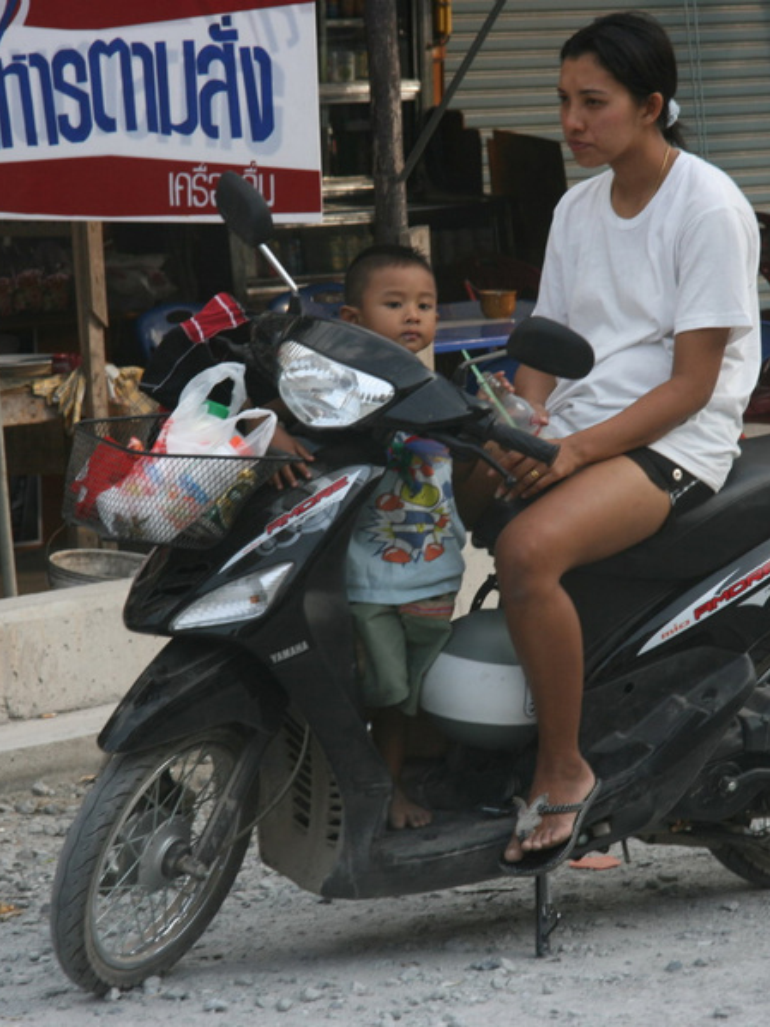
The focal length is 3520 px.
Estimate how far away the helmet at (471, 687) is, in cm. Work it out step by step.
Edge pixels: (478, 610), (478, 746)
True size ≈ 27.6 cm
Size in pixels = 746 − 610 = 136 px
Depth = focal length × true size ÷ size in pixels = 3520 × 27.6 ÷ 136 = 714.4 cm
